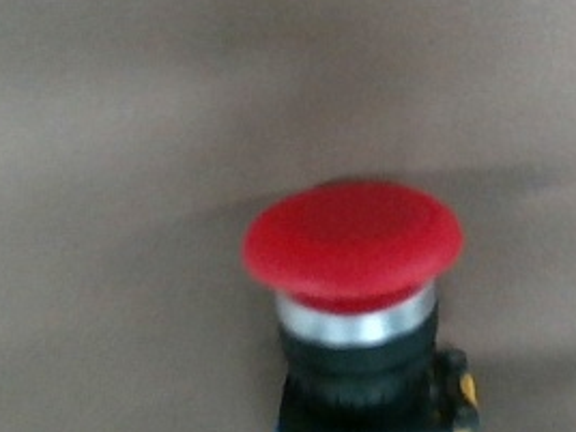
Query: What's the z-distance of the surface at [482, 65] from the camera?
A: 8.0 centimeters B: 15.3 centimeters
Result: B
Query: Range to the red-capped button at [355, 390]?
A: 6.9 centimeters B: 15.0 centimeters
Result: B
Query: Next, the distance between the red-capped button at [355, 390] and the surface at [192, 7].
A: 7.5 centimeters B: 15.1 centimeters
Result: A
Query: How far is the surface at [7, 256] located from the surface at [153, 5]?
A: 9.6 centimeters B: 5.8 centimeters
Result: B
